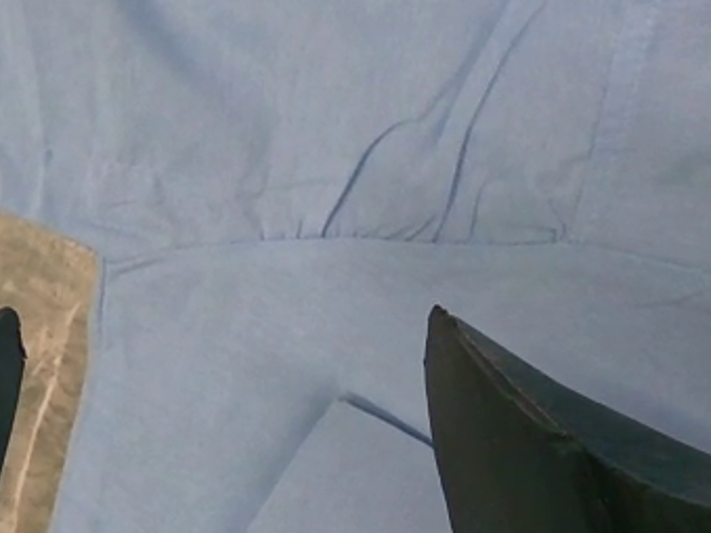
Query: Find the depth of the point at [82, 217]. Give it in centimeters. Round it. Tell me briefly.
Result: Depth: 26 cm.
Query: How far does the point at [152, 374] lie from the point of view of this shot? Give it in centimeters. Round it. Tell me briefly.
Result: Around 27 cm.
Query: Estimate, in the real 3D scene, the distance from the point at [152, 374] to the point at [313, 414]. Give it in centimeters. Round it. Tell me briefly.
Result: Best guess: 5 cm.
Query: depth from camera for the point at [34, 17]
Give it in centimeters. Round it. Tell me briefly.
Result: About 26 cm from the camera.
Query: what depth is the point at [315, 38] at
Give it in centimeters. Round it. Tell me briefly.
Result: Close to 24 cm.
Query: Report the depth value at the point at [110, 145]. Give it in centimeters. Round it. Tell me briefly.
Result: It's roughly 26 cm from the lens.
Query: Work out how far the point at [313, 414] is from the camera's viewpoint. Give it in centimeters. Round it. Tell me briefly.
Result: I'd estimate 26 cm.
